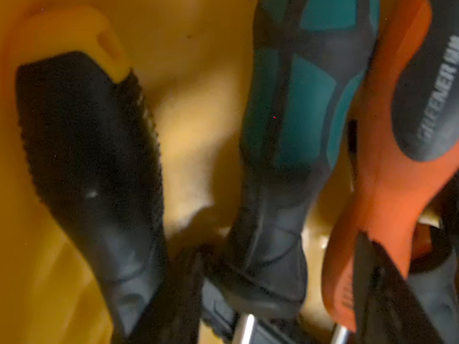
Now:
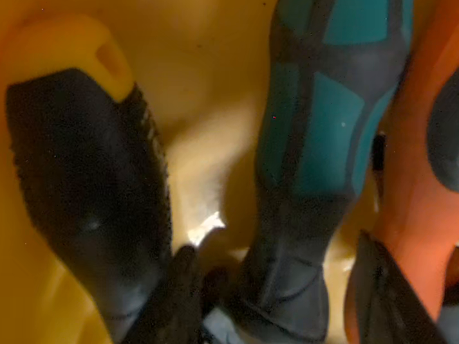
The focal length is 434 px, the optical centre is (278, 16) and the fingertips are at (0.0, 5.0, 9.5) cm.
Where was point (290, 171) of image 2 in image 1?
[270, 144]
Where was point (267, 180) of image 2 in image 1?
[251, 154]
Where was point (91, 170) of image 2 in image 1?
[90, 144]
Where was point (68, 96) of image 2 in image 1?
[72, 76]
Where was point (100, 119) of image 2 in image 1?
[100, 97]
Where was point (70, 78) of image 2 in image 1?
[74, 60]
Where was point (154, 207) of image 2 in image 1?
[148, 179]
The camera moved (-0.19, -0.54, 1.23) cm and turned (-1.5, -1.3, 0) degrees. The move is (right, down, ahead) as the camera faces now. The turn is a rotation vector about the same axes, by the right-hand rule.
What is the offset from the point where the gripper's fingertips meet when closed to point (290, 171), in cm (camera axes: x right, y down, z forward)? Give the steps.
Same point in image 1: (270, 144)
Lens distortion: small
With the camera's turn undone = (270, 144) rotated by (1.5, 1.3, 0) degrees = (280, 132)
Parallax in y = 132 − 171 = -39 px
Pixels from centre = 132 − 16 = 116 px
Depth = (focal length × move down − pixels from centre × move ahead) / parallax = (434 × (-0.54) − 116 × 1.23) / (-39) = (-234.36 − 142.68) / (-39) = -377.04 / (-39) = 9.7 cm
Right of the camera ≈ 0.3 cm
Down from the camera ≈ 3.2 cm
From the fingertips = (right, down, depth) − fingertips = (0.3, 3.2, 9.7) − (0.0, 5.0, 9.5) = (0.3, -1.8, 0.2) cm
Would the fingertips close on that exact spot? maybe
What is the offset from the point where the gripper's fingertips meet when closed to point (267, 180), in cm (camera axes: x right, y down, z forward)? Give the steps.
Same point in image 1: (251, 154)
Lens distortion: small
With the camera's turn undone = (251, 154) rotated by (1.5, 1.3, 0) degrees = (261, 141)
Parallax in y = 141 − 180 = -39 px
Pixels from centre = 141 − 16 = 125 px
Depth = (focal length × move down − pixels from centre × move ahead) / parallax = (434 × (-0.54) − 125 × 1.23) / (-39) = (-234.36 − 153.75) / (-39) = -388.11 / (-39) = 10.0 cm
Right of the camera ≈ -0.3 cm
Down from the camera ≈ 3.5 cm
From the fingertips = (right, down, depth) − fingertips = (-0.3, 3.5, 10.0) − (0.0, 5.0, 9.5) = (-0.3, -1.5, 0.5) cm
Would the fingertips close on that exact spot? maybe
